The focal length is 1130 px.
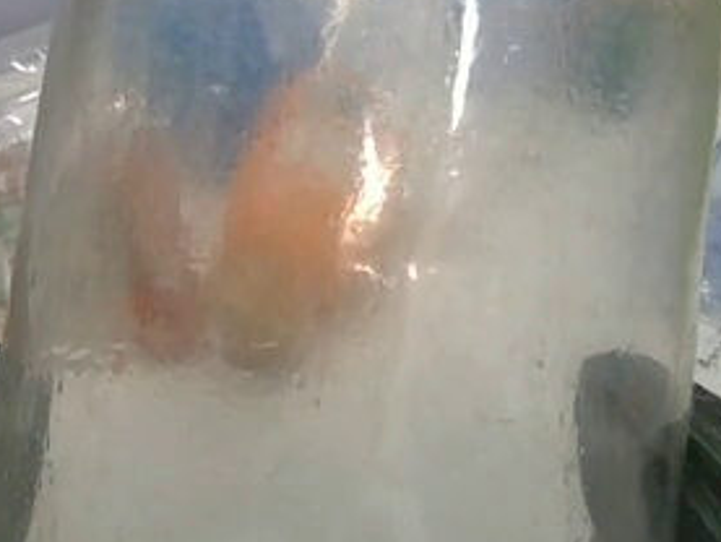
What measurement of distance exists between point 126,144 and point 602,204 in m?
0.04

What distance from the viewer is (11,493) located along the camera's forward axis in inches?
3.88

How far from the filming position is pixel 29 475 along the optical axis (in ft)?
0.32

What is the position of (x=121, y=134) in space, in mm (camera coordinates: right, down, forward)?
(-21, -12, 100)

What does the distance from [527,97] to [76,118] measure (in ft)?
0.13

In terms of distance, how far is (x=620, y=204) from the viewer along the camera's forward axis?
4.09 inches

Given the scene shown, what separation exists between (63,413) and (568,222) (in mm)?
47

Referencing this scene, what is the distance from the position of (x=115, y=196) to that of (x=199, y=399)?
2.0 centimetres

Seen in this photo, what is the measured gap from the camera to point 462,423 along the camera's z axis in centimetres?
9.5

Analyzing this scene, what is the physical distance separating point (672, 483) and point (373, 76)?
4.7cm

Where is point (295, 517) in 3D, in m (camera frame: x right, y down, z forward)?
(-0.005, 0.020, 0.093)

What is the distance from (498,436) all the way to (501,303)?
11 mm

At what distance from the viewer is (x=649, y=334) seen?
0.346 ft

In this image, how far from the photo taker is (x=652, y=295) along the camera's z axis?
0.348 ft

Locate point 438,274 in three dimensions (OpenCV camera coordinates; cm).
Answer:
(0.7, 0.0, 9.6)

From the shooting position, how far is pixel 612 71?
10.4 centimetres

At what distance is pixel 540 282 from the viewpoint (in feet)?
0.33

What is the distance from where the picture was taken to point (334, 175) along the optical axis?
96 mm
